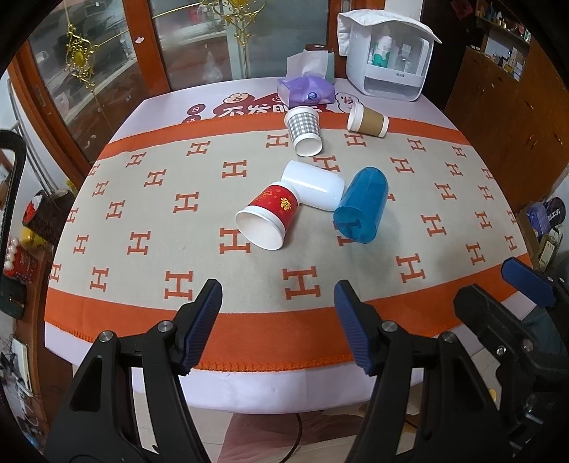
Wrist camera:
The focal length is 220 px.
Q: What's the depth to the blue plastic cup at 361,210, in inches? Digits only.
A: 11.1
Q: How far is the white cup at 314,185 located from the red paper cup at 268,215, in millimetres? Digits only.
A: 96
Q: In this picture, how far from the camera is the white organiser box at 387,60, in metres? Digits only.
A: 0.506
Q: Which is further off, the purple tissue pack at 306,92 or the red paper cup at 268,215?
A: purple tissue pack
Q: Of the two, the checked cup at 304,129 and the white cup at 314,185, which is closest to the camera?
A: white cup
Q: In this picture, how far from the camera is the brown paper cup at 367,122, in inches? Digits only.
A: 17.3
